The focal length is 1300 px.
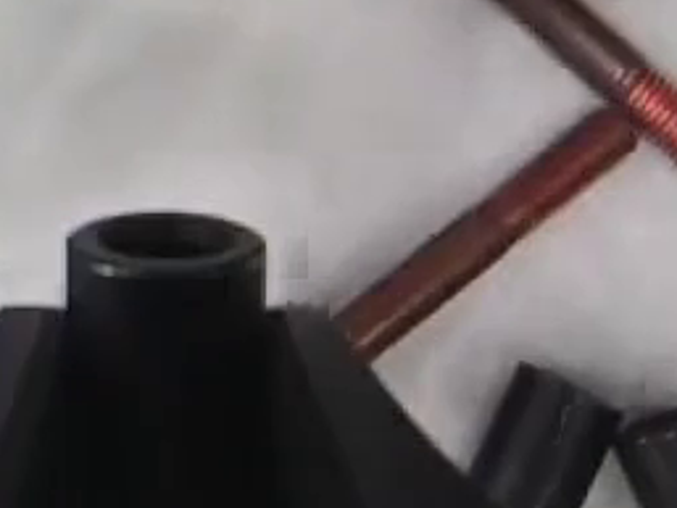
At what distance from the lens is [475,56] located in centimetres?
23.5

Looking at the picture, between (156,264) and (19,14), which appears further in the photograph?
(19,14)

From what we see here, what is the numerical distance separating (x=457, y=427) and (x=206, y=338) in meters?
0.133

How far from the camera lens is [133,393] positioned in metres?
0.108

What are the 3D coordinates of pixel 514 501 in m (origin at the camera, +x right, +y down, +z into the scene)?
(0.027, 0.038, 0.222)

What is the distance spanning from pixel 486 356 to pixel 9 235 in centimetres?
8.7

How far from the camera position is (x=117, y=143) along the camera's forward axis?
236mm

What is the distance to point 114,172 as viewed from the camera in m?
0.236

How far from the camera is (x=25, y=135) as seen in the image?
0.237 metres

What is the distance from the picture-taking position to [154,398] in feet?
0.353

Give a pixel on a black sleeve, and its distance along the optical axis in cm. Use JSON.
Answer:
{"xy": [164, 480], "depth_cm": 10.9}

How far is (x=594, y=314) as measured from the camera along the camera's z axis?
0.771 ft

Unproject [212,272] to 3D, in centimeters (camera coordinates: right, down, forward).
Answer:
(-1.0, 0.2, 10.8)

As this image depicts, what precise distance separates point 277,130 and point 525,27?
0.047 metres

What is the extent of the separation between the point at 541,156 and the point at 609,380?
0.039 metres

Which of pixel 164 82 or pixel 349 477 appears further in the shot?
pixel 164 82

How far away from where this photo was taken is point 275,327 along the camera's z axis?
11.3cm
